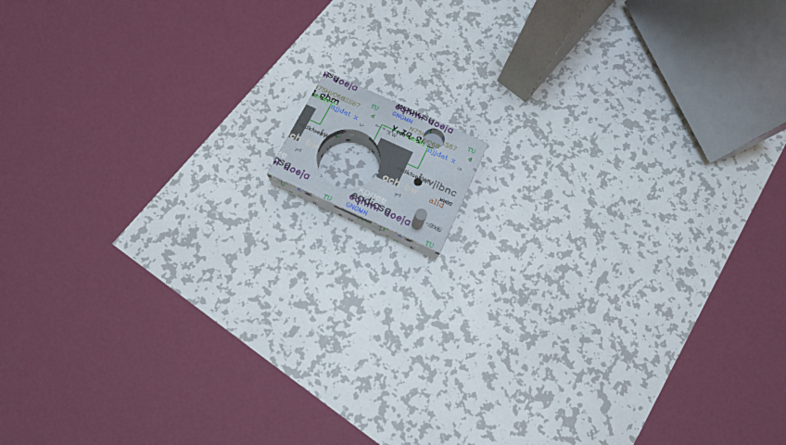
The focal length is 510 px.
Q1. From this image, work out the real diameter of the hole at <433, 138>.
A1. 12 mm

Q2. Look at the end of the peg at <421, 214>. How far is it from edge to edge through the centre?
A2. 6 mm

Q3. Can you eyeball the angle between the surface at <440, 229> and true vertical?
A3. 90°

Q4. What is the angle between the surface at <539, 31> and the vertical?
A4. 0°

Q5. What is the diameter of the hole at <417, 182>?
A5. 5 mm

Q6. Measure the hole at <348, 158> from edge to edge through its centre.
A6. 34 mm

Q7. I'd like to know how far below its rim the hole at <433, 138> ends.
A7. 6 mm

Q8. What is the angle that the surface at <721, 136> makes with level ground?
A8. 77°

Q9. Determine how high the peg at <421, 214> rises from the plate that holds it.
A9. 19 mm

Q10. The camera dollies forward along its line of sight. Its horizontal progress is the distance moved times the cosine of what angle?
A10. 74°

